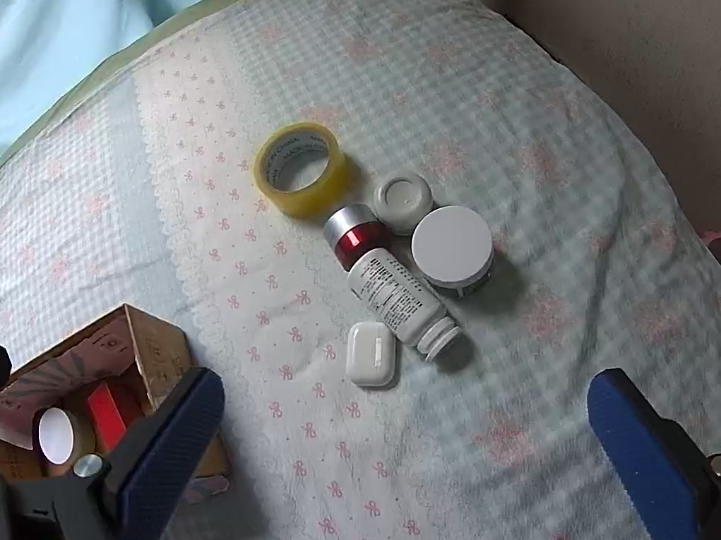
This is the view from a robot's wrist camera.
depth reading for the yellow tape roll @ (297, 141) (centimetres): 46.1
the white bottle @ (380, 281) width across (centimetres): 4.6
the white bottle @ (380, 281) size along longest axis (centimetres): 15.5
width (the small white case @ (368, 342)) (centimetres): 4.5
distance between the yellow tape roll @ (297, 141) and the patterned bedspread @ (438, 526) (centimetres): 41.4
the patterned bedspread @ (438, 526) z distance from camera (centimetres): 31.6
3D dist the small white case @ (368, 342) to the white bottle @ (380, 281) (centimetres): 5.8
